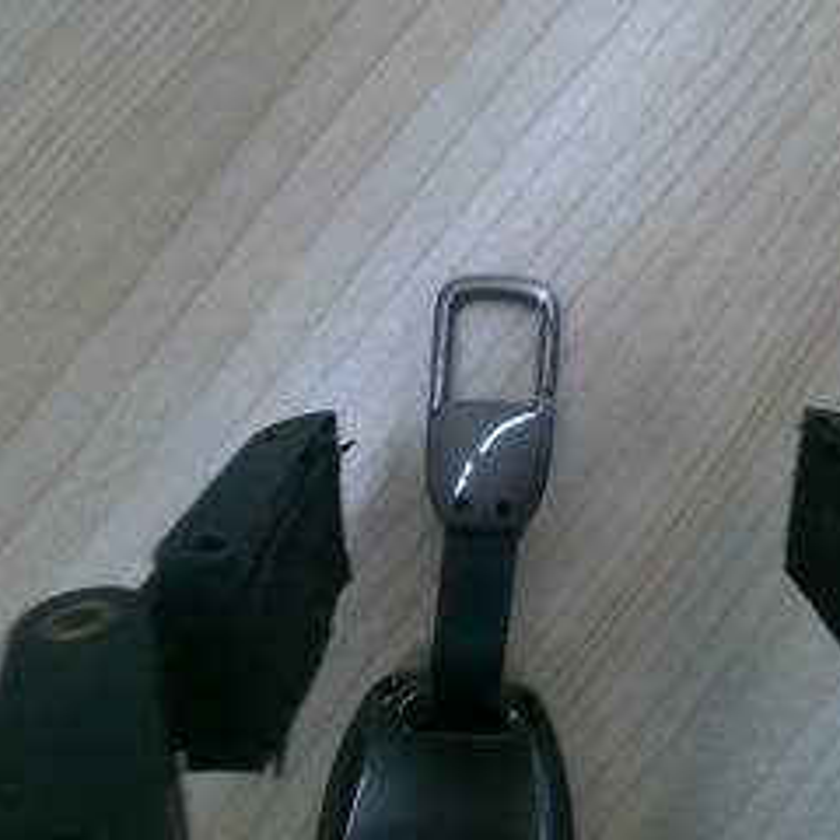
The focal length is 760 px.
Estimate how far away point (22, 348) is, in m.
0.13
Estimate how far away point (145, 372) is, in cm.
13.2
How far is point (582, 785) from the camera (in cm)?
13.0
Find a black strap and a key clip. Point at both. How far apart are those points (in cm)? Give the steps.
Black strap: pixel (474, 607), depth ≈ 11.8 cm
Key clip: pixel (488, 446), depth ≈ 11.9 cm
Gap in the image plane ≈ 2.5 cm
Depth gap = 11.9 − 11.8 = 0.1 cm
Total distance = √(gap in the image plane² + depth gap²) = √(2.5² + 0.1²) = 2.5 cm
